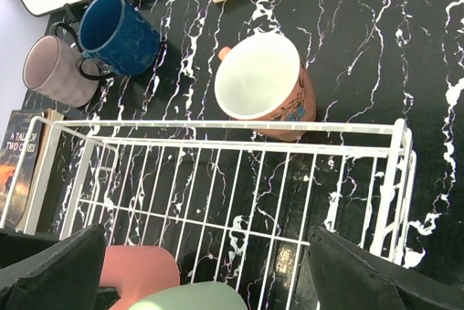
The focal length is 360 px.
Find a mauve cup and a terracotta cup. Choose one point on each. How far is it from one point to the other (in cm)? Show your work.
Mauve cup: pixel (54, 69), depth ≈ 51.9 cm
Terracotta cup: pixel (264, 80), depth ≈ 33.3 cm
Gap in the image plane ≈ 28.7 cm
Depth gap = 51.9 − 33.3 = 18.6 cm
Total distance = √(gap in the image plane² + depth gap²) = √(28.7² + 18.6²) = 34.2 cm
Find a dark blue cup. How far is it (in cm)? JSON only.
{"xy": [121, 35], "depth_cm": 47.0}
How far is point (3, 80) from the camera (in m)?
0.694
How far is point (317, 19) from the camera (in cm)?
41.0
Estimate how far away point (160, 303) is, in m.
0.266
